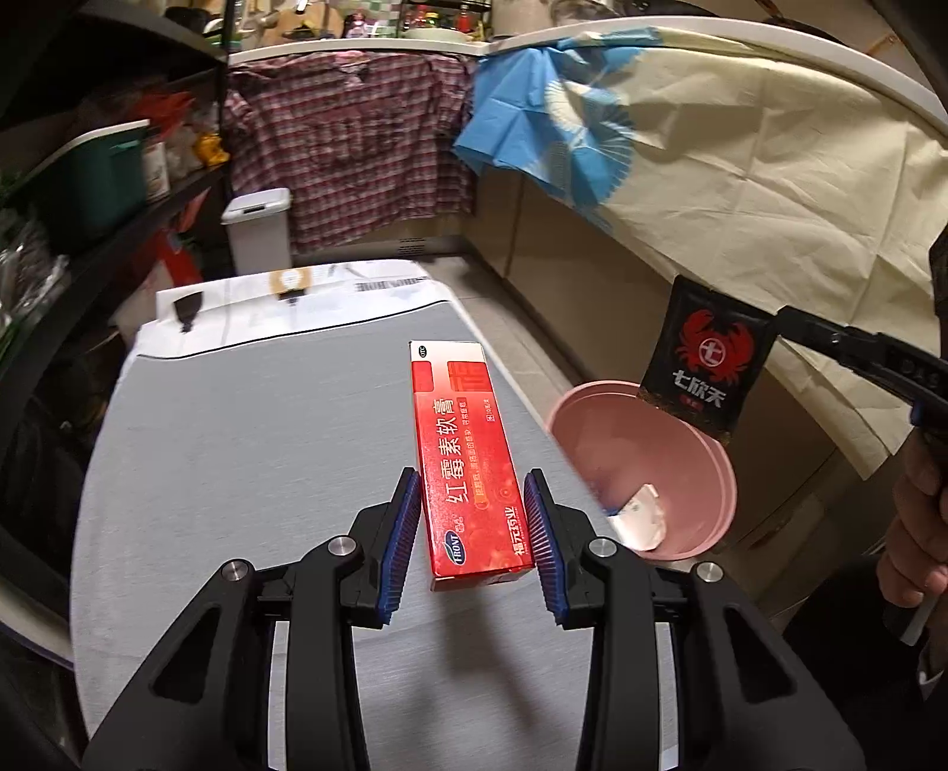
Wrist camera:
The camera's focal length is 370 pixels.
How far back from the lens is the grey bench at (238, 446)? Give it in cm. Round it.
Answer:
Maybe 27 cm.
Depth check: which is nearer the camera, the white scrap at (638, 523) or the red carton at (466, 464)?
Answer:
Should be the red carton.
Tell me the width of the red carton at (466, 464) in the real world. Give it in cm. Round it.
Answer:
It measures about 3 cm.
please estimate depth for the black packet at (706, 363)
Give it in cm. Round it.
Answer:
I'd estimate 19 cm.
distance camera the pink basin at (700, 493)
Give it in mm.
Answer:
397 mm or so.
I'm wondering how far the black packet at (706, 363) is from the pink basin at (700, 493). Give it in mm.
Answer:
The distance is about 302 mm.
